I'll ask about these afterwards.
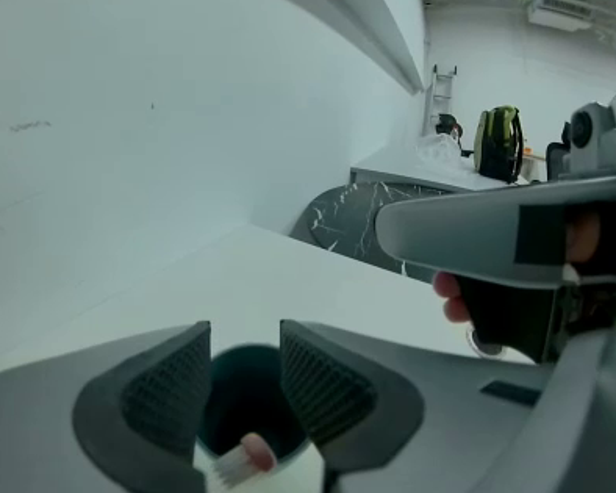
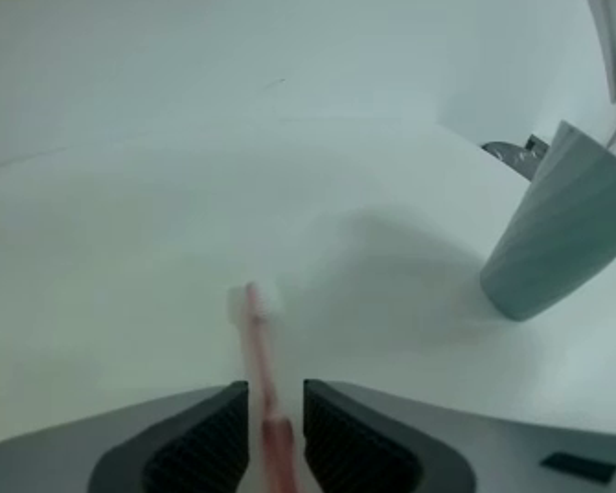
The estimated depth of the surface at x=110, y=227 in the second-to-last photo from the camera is 26.8 cm.
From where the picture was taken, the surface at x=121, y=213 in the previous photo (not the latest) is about 27.7 cm away.
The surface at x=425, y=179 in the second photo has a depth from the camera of 31.4 cm.
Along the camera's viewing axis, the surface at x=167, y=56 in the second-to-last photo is 24.1 cm out.
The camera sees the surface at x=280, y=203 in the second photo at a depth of 22.5 cm.
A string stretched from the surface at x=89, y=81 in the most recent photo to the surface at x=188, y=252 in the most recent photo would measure 21.4 cm.
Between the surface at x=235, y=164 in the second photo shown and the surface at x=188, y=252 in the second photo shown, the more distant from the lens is the surface at x=235, y=164 in the second photo shown.
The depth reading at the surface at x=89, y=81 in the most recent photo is 19.7 cm.
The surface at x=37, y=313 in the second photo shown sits 11.4 cm from the camera.
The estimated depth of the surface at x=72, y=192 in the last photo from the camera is 18.3 cm.
